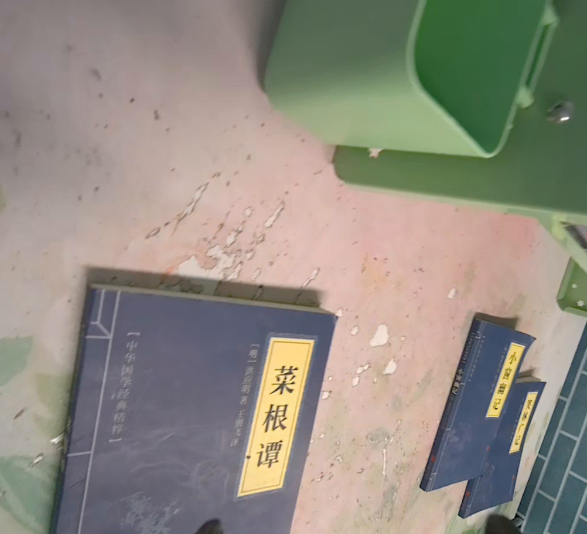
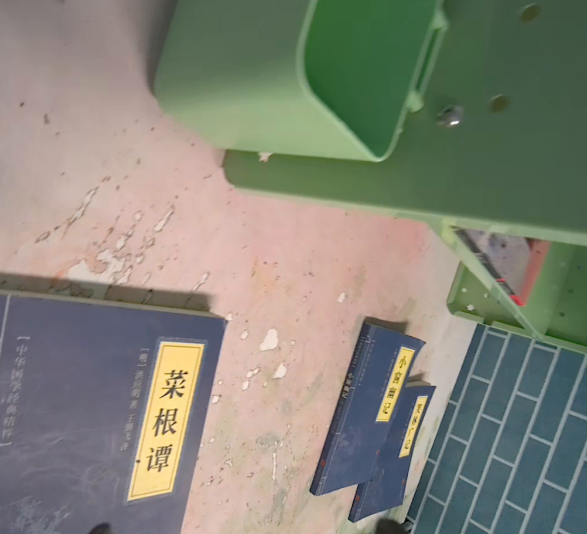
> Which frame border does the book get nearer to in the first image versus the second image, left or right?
Right.
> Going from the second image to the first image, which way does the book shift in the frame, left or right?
Right.
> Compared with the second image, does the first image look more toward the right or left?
Left.
